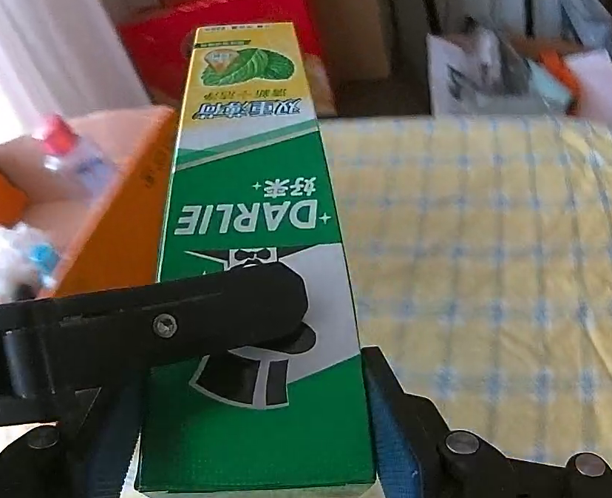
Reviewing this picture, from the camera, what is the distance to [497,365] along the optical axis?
9.47 inches

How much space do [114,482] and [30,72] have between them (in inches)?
22.95

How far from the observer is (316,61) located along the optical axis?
668 mm

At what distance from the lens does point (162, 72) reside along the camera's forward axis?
71.5 cm

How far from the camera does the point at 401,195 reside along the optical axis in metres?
0.342

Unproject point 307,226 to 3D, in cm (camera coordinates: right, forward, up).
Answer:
(0.0, 13.5, 0.7)

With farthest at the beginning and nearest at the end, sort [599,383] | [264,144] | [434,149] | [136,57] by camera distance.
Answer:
[136,57]
[434,149]
[599,383]
[264,144]

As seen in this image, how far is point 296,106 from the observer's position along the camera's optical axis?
0.563 ft

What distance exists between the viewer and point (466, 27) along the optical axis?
0.931m

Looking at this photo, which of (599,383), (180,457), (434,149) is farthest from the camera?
(434,149)

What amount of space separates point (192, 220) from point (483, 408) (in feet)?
0.617

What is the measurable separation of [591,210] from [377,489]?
24.0 centimetres

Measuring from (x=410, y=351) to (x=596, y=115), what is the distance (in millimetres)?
604

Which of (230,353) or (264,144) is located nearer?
(230,353)

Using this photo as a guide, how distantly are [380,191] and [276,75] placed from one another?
7.17 inches

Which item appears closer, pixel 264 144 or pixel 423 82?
pixel 264 144

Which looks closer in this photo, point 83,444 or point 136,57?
point 83,444

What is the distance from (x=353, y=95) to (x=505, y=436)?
66.3 centimetres

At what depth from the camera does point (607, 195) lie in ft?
0.951

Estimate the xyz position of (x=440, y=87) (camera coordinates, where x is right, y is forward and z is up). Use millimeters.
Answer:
(211, 643, 241)

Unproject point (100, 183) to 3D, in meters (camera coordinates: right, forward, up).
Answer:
(-0.172, 0.353, 0.055)

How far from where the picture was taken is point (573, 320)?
0.798ft

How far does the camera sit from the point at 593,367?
0.221 meters
